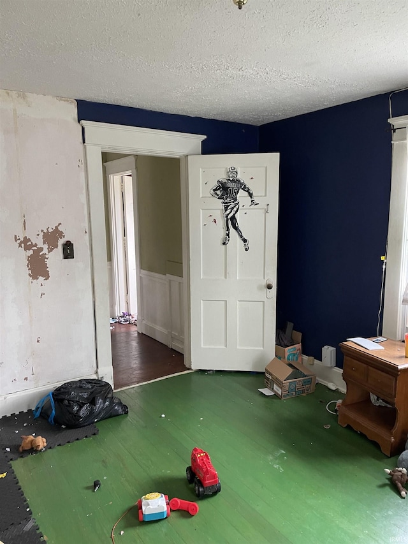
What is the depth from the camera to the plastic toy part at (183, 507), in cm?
214.3
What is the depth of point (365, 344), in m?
2.89
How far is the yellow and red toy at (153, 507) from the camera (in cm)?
208.6
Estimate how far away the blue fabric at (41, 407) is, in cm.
314.6
